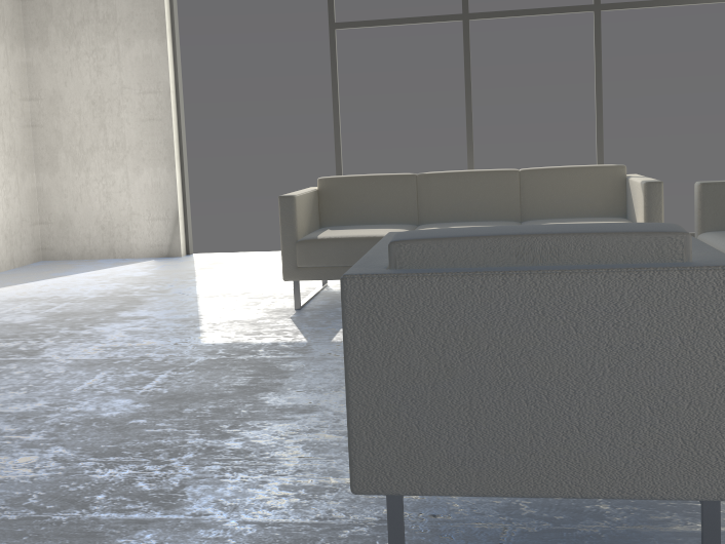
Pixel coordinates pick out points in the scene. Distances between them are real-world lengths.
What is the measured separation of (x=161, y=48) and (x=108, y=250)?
1673mm

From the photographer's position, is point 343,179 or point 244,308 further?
point 343,179

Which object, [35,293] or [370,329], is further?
[35,293]

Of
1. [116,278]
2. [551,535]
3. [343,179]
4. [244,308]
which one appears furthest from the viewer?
[116,278]

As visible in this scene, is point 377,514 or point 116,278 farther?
point 116,278

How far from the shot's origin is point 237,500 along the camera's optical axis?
87.2 inches

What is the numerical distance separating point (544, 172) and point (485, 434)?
11.2 feet

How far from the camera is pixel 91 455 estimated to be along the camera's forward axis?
8.49 ft

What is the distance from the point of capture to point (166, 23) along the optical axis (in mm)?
6984

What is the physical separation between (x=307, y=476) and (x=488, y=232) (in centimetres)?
91

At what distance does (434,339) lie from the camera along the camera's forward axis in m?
1.74

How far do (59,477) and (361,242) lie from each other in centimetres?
239

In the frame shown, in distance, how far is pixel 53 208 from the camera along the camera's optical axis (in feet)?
24.0

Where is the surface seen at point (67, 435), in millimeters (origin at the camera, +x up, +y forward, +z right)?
(-497, 2775, -898)

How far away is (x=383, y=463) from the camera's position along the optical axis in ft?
5.87

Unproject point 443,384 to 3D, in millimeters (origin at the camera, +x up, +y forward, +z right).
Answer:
(-214, 1748, 153)

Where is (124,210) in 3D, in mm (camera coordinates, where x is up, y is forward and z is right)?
(489, 7242, -1904)

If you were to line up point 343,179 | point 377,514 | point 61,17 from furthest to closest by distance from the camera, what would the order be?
point 61,17 > point 343,179 > point 377,514

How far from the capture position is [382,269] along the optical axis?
1795mm

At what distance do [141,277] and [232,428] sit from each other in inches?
141

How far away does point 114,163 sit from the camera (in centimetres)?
720

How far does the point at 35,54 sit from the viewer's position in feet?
23.5

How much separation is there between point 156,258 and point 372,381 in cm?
572
